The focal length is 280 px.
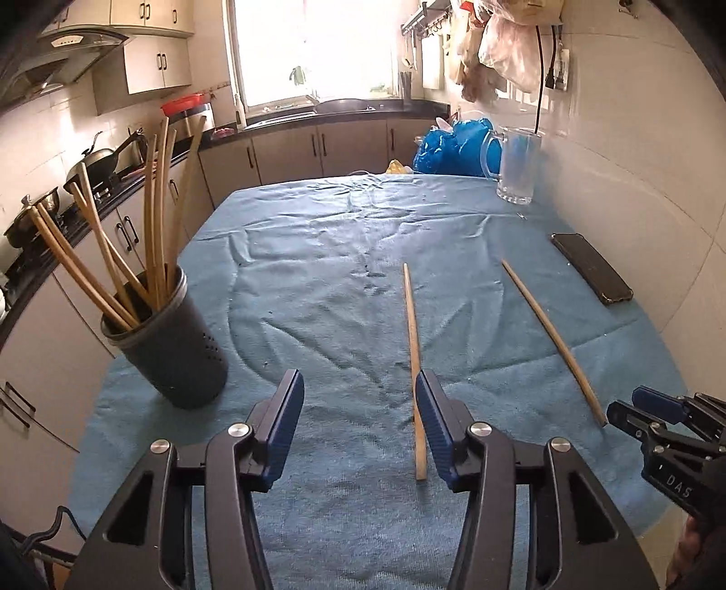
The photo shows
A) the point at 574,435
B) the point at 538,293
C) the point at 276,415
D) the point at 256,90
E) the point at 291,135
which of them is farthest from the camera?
the point at 256,90

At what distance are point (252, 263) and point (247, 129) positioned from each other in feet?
4.61

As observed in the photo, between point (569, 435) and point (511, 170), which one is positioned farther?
point (511, 170)

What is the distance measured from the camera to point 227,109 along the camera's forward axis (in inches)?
59.19

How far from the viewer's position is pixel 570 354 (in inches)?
8.64

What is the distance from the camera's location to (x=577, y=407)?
17.8 centimetres

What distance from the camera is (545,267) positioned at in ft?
1.06

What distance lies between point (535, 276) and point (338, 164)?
4.470 feet

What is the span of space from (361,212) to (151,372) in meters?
0.38

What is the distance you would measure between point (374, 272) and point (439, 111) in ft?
4.58

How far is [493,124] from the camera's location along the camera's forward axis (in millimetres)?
795

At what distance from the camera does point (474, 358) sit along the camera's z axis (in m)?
0.23

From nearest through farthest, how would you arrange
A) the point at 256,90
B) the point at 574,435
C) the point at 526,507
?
1. the point at 526,507
2. the point at 574,435
3. the point at 256,90

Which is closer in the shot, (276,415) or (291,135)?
(276,415)

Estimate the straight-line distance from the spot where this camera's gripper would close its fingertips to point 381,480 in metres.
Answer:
0.09

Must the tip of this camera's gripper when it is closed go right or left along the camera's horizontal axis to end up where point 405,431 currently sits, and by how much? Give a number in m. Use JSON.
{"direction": "right", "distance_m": 0.033}

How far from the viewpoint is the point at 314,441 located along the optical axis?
0.608 feet

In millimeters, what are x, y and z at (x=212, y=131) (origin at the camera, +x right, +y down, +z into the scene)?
(-901, -1045, 1277)

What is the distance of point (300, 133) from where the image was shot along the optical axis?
127.0 centimetres

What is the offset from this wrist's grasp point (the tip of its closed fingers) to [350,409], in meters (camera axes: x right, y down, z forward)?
(-0.007, 0.047, 0.074)

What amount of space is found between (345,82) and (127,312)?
81.19 inches

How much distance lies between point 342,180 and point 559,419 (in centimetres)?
57.0

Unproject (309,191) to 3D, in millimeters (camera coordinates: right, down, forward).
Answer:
(-105, -231, 534)

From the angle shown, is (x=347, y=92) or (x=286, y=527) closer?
(x=286, y=527)

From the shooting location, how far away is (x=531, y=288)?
29.5 centimetres

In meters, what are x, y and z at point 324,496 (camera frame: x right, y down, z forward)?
(-0.024, 0.128, 0.153)

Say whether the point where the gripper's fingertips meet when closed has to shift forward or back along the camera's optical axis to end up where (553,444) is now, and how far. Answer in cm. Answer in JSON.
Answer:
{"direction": "back", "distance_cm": 6.7}
